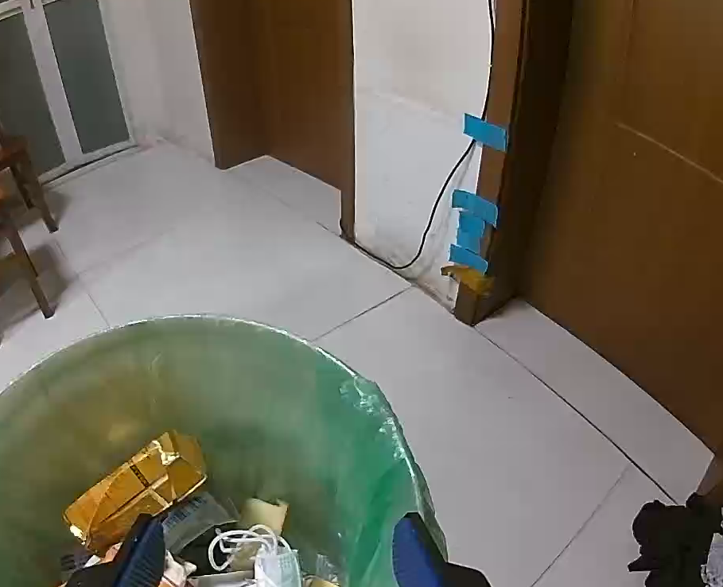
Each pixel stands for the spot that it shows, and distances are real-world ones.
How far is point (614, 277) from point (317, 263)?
909mm

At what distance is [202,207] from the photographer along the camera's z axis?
1875mm

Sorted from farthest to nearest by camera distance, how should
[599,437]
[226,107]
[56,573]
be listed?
[226,107]
[599,437]
[56,573]

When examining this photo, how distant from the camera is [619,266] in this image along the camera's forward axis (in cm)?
117.6

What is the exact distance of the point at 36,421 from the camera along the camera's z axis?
214mm

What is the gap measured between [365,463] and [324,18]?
1.721m

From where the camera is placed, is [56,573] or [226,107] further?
[226,107]

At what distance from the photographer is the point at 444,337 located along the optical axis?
4.360 feet

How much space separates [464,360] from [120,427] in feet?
3.595

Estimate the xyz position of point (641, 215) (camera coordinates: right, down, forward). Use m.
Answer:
(0.704, -0.226, 1.073)

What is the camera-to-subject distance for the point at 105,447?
9.85 inches

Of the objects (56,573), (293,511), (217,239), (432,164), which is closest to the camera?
(56,573)

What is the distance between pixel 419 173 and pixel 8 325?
4.514 ft

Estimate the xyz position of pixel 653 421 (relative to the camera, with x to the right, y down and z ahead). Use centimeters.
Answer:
(81.5, 29.6, 113.2)

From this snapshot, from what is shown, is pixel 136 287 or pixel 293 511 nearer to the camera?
pixel 293 511

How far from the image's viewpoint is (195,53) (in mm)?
1885

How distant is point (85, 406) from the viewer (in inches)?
9.23

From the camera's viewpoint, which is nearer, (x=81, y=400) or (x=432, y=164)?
(x=81, y=400)

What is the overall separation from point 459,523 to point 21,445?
89.2 cm

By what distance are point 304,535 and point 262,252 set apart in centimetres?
138.6

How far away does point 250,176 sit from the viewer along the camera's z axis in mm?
2097

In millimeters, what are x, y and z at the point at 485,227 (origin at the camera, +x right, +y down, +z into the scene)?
(311, -172, 1191)

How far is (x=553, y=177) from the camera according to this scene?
1.231m
